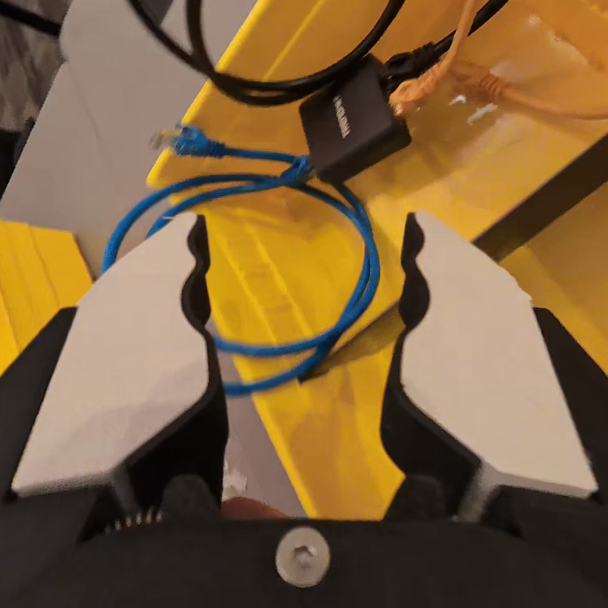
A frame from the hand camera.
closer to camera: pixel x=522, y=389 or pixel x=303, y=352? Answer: pixel x=522, y=389
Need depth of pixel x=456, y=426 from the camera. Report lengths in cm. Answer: approximately 6.9 cm
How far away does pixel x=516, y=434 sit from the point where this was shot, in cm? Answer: approximately 6.8 cm
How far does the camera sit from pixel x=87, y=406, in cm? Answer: approximately 7.3 cm
